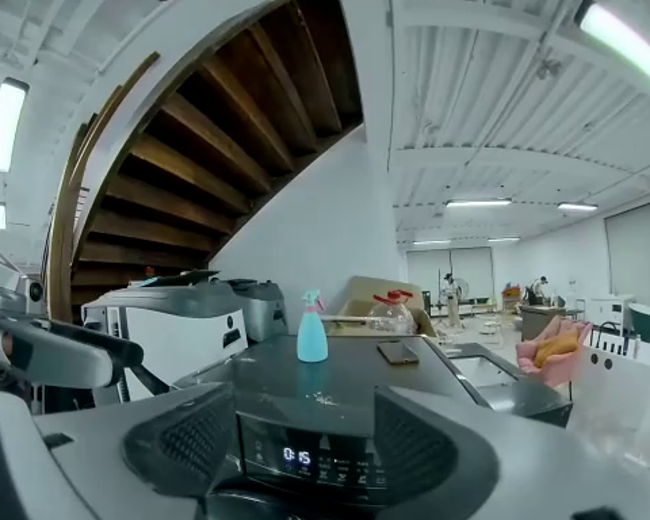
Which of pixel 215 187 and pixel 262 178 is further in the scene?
pixel 262 178

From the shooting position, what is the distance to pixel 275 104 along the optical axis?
3.953ft

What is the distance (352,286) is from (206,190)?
1.365 m

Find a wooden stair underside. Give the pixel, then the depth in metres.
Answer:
(226, 130), 1.192 metres

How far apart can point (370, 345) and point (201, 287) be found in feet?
2.168

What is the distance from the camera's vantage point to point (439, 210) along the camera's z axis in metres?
4.027

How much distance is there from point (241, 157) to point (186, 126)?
0.515 meters

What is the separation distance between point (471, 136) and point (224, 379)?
10.267 ft

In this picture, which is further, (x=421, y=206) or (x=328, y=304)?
(x=421, y=206)

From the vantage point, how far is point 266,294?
4.463 feet

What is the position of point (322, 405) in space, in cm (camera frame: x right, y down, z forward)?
(0.1, 23.6, 28.1)

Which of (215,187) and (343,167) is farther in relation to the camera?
(343,167)

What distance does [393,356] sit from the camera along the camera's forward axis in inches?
18.99

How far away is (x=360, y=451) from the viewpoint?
19.9 cm

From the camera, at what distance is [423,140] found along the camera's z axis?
2.201 metres

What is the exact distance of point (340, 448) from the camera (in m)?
0.205

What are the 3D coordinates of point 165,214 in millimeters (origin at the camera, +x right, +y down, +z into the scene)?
(-1145, -361, 1224)

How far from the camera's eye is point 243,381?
0.367 meters
